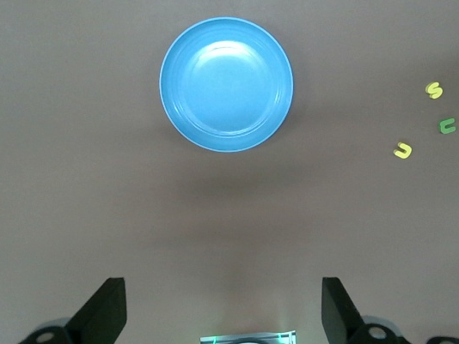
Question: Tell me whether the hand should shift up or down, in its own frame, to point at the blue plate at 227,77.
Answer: up

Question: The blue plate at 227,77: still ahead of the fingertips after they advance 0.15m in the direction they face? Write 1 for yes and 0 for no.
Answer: 1

